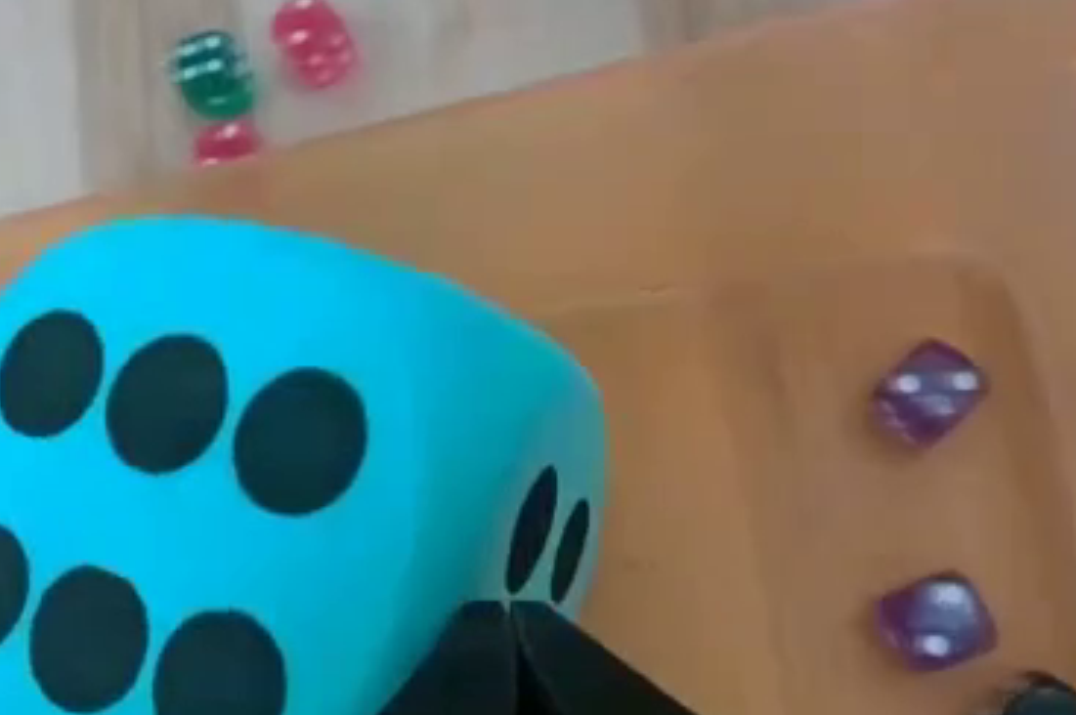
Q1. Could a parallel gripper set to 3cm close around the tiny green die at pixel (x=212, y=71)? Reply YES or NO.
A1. YES

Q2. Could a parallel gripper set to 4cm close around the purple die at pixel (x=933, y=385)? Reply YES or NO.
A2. YES

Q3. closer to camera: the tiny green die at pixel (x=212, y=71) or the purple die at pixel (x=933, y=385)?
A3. The purple die

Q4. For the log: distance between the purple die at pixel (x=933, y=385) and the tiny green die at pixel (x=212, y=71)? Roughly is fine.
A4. 16cm

